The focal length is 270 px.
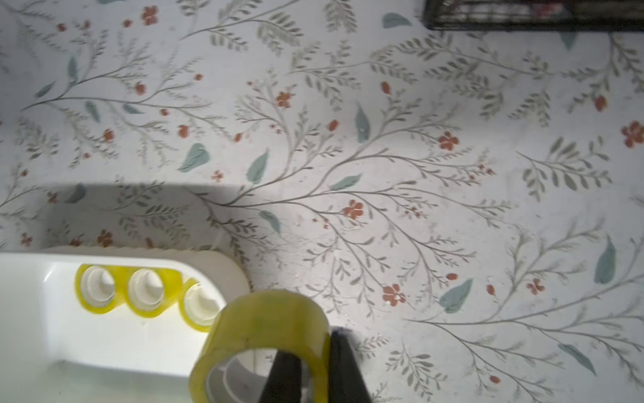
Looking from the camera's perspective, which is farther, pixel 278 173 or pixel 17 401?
pixel 17 401

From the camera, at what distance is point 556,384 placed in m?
0.225

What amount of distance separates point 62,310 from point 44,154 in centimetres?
14.9

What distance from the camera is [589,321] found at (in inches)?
8.56

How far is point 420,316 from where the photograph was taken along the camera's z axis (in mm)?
234

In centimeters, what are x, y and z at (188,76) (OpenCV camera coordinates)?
(-12.1, -10.5, 24.0)

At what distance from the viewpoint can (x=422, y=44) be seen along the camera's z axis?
213mm

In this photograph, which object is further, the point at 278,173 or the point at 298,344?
the point at 278,173

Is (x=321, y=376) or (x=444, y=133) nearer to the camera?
(x=321, y=376)

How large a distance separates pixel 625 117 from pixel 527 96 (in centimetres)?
6.8

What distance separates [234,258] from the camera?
251 millimetres

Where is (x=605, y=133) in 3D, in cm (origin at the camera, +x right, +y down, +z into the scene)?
(21.1, -4.7, 20.3)

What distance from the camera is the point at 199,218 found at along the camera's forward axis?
0.252m

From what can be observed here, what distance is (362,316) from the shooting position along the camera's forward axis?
241 mm

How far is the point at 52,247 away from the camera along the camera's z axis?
0.906 ft

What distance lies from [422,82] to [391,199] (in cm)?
9.1

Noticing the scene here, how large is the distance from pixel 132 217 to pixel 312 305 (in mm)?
247

